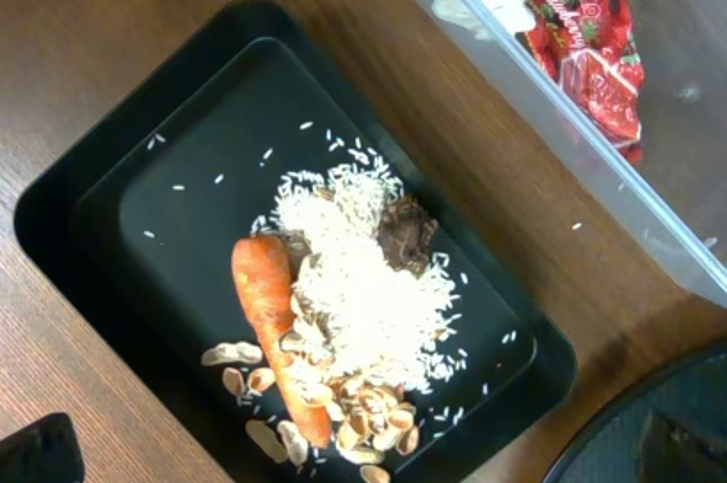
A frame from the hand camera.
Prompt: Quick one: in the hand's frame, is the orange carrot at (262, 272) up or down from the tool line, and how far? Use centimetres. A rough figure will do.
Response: down by 8 centimetres

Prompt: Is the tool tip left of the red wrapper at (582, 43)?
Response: yes

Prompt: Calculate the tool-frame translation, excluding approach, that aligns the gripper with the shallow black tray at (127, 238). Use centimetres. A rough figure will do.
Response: left by 14 centimetres, down by 8 centimetres

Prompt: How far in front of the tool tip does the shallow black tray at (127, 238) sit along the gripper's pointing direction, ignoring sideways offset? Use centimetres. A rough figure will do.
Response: ~23 centimetres

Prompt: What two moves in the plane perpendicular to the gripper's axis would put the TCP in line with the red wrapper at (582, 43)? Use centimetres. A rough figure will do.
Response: right by 12 centimetres, up by 3 centimetres

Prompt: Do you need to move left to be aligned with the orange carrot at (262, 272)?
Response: yes

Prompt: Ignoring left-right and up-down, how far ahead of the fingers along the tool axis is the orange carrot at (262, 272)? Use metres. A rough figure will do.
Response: ~0.20 metres

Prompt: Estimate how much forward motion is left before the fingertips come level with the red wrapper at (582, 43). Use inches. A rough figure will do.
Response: ~10 inches

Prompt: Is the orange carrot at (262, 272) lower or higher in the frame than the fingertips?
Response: higher

